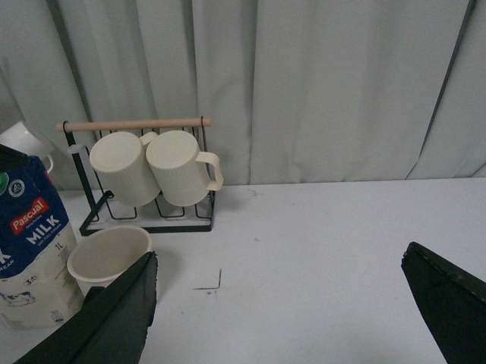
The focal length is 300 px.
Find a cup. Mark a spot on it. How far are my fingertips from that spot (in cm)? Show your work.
Where the fingertips would meet: pixel (267, 253), depth: about 10.0 cm
Cup: pixel (176, 158), depth: about 41.6 cm
Ahead = object depth - fingertip depth = 41.6 - 10.0 = 31.6 cm
Right of the fingertips: about -10.0 cm
Down from the fingertips: about -5.9 cm
Total distance = sqrt(ahead^2 + right^2 + down^2) = sqrt(31.6^2 + (-10.0)^2 + (-5.9)^2) = 33.7 cm
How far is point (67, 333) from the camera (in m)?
0.069
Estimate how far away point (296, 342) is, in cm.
34.3
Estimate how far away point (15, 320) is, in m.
0.352
